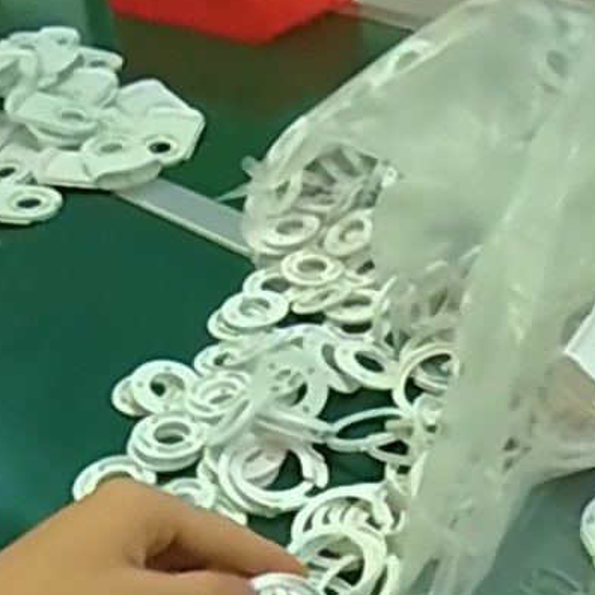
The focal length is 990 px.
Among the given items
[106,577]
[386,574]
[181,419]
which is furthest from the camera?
[181,419]

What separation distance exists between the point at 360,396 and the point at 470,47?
27.8 cm

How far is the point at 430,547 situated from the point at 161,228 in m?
0.52

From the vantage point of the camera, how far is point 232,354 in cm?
63.3

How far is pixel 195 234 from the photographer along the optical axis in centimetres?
92.3

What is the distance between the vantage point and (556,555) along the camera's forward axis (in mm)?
476

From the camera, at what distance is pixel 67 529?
1.102 feet

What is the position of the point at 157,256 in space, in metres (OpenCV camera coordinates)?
(-0.126, -0.036, 0.893)

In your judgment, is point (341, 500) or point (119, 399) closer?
point (341, 500)

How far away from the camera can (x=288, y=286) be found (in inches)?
27.80

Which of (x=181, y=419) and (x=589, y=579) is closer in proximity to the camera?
(x=589, y=579)

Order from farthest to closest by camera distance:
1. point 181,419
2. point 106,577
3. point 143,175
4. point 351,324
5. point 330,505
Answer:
point 143,175, point 351,324, point 181,419, point 330,505, point 106,577

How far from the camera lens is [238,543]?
375 mm

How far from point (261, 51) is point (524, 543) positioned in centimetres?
93.9

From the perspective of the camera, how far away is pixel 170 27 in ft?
4.35

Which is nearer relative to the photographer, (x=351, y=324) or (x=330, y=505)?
(x=330, y=505)

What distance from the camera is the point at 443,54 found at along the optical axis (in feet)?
2.38

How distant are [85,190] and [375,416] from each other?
0.43 meters

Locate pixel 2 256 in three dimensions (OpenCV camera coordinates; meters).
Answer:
(-0.241, -0.033, 0.811)

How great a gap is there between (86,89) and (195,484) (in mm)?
641

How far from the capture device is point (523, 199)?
49.5 cm

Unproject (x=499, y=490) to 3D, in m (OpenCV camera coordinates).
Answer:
(0.098, 0.094, 0.476)

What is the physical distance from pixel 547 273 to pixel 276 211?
31.2 cm
